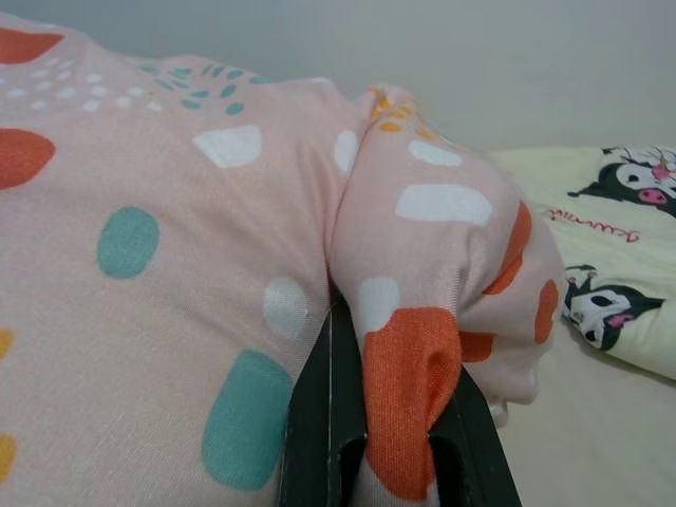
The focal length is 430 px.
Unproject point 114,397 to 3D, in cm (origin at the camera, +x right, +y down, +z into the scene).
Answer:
(-3.8, 2.6, 7.3)

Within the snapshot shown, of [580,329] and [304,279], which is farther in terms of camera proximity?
[580,329]

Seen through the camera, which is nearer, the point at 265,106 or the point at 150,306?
the point at 150,306

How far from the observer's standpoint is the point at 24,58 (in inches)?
5.44

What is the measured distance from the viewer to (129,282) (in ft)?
0.28

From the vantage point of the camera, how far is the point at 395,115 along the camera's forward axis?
0.449 ft

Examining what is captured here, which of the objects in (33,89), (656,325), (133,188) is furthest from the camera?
(656,325)

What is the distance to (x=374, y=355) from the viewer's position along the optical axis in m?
0.07

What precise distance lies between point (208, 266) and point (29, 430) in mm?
41

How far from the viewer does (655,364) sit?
503 millimetres

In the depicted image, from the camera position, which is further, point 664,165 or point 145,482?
point 664,165

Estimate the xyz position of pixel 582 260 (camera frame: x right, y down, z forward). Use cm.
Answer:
(37.6, 1.8, 64.3)

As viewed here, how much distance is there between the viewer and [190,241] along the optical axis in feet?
0.30

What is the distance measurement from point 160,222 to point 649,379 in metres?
0.62

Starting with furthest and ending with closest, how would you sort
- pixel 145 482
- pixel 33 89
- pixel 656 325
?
pixel 656 325 > pixel 33 89 > pixel 145 482

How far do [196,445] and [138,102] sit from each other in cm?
9.4

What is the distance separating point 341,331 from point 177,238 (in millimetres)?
41

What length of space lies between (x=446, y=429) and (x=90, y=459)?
5.6 cm

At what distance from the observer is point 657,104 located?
2.953 ft

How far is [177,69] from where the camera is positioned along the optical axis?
159 mm

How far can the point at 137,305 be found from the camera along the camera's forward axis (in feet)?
0.27

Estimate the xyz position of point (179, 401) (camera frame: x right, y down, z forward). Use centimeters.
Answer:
(-2.8, 2.7, 7.5)

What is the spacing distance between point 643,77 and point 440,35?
17.21 inches
